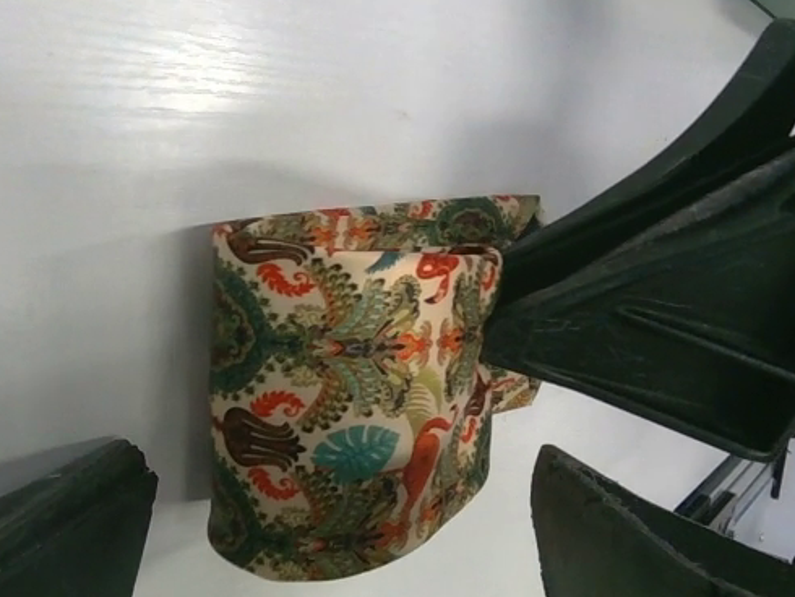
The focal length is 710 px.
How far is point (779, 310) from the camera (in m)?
0.167
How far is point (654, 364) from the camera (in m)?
0.176
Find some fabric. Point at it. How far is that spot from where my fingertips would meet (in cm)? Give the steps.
Where the fingertips would meet: at (336, 454), depth: about 14.9 cm
Fabric: at (356, 393), depth: about 14.3 cm
Ahead = object depth - fingertip depth = 14.3 - 14.9 = -0.6 cm
Right of the fingertips: about 0.4 cm
Down from the fingertips: about -1.3 cm
Distance = sqrt(ahead^2 + right^2 + down^2) = sqrt((-0.6)^2 + 0.4^2 + (-1.3)^2) = 1.5 cm
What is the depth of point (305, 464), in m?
0.146
